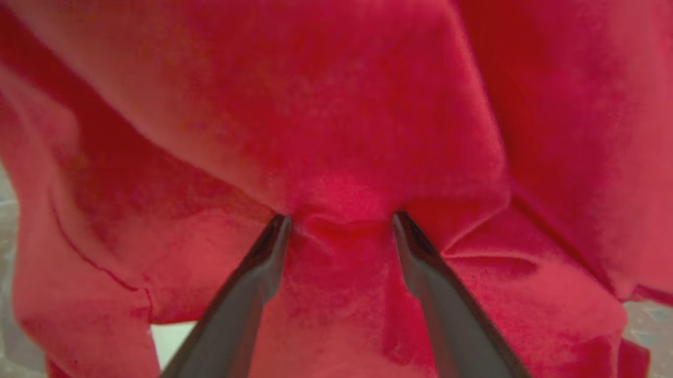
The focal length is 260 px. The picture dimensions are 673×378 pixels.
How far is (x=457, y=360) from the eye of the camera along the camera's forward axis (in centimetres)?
6.0
